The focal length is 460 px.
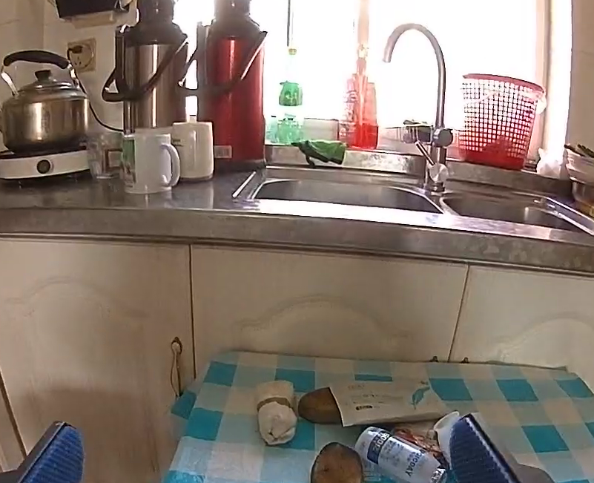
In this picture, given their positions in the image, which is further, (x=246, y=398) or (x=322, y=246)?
(x=322, y=246)

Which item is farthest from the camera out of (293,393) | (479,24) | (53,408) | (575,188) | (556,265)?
(479,24)

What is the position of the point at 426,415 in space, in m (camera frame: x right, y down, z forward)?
(0.154, 0.198, 0.486)

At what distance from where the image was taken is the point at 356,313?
65.5cm

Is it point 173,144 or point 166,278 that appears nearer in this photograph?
point 166,278

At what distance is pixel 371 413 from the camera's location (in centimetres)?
48.6

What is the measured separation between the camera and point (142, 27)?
2.856 feet

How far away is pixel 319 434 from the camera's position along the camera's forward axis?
1.612 ft

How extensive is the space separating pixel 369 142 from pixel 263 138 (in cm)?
29.5

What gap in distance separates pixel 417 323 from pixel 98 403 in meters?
0.57

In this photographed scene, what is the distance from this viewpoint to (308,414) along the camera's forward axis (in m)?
0.51

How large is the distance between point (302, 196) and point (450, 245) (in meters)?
0.43

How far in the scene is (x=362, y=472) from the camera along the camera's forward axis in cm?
39.0

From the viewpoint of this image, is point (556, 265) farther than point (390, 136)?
No

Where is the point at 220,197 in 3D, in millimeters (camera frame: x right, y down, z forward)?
(-116, -68, 689)

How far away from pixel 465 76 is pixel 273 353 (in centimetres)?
81.2

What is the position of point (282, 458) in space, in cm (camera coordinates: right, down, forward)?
(-1.4, 23.0, 44.6)

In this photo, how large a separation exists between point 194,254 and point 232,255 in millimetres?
55

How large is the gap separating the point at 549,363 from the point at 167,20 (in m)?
1.01

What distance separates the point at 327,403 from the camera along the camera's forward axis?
519 mm

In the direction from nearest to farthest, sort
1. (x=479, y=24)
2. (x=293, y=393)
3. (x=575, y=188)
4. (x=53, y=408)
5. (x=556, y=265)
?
(x=293, y=393), (x=556, y=265), (x=53, y=408), (x=575, y=188), (x=479, y=24)

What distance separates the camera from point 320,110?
119.8 cm

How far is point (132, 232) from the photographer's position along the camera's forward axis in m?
0.61
